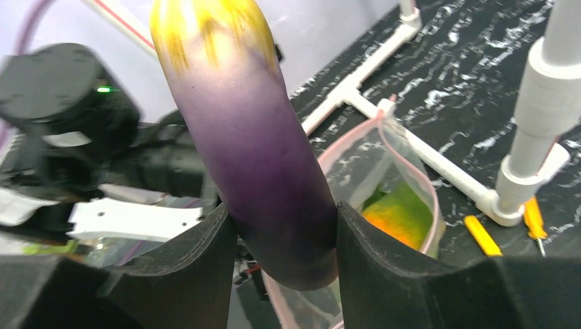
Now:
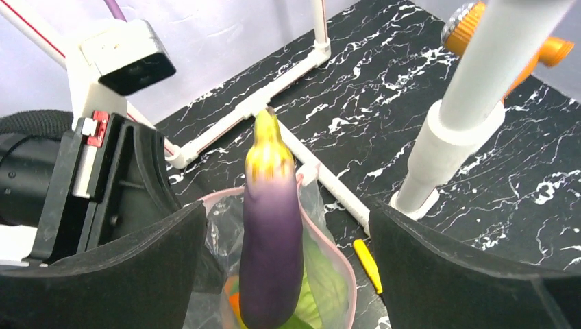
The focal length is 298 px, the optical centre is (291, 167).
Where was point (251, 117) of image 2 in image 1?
[343, 103]
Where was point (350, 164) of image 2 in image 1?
[454, 137]
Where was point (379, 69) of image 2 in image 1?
[481, 28]
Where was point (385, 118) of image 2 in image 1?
[493, 82]
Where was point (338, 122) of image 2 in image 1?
[436, 95]
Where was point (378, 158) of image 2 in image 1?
[488, 127]
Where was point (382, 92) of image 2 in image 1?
[487, 53]
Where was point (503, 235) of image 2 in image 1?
out of view
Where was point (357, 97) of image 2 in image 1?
[456, 65]
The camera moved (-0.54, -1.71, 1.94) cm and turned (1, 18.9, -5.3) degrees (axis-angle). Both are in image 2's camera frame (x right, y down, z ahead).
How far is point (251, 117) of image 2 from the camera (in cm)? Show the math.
Same point in image 1: (343, 103)
Lens distortion: small
With the camera's turn undone = (343, 103) rotated by (-1, -18.9, 5.3) degrees = (249, 109)
Disparity in y = 109 - 117 = -8 px, too small to triangulate
Estimated depth ≈ 61.7 cm
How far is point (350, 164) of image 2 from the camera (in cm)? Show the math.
Same point in image 1: (454, 137)
Lens distortion: small
With the camera's turn undone = (454, 137) rotated by (-1, -18.9, 5.3) degrees = (344, 155)
Disparity in y = 155 - 164 = -9 px, too small to triangulate
Estimated depth ≈ 53.1 cm
